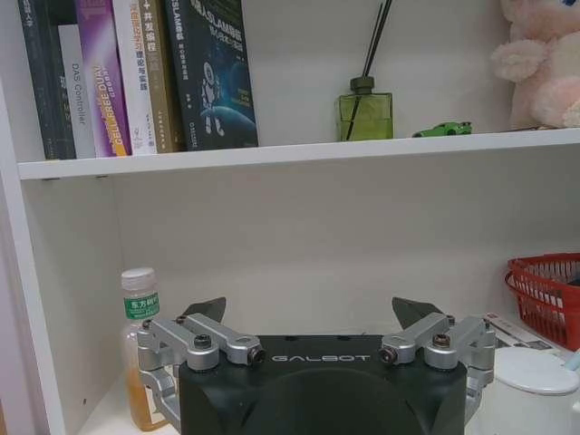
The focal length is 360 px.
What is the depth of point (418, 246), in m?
0.683
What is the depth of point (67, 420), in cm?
43.8
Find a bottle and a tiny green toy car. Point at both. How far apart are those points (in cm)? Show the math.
Bottle: at (365, 112), depth ≈ 60.1 cm
Tiny green toy car: at (448, 129), depth ≈ 48.2 cm
Gap across the image ≈ 10.5 cm
Depth gap = 60.1 - 48.2 = 11.9 cm
Distance = sqrt(gap across the image^2 + depth gap^2) = sqrt(10.5^2 + 11.9^2) = 15.9 cm
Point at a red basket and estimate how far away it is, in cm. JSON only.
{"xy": [548, 303], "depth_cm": 57.6}
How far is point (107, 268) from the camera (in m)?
0.578
